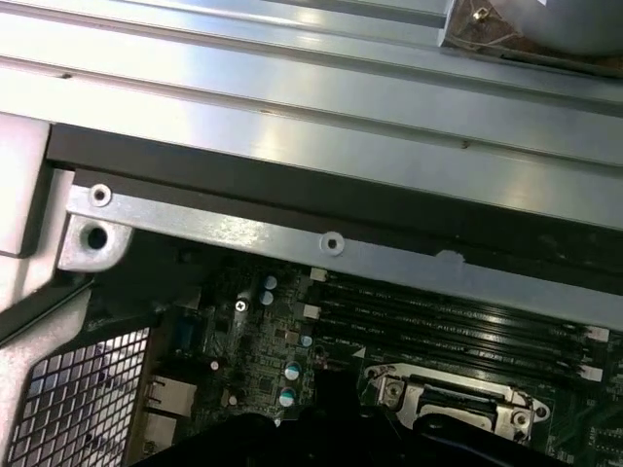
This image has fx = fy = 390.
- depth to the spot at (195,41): 0.266 meters.
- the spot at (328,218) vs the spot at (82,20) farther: The spot at (82,20).
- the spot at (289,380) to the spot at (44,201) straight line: 0.172 meters.
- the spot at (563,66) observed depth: 0.244 meters.
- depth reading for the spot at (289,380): 0.221 meters.
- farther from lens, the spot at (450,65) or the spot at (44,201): The spot at (450,65).
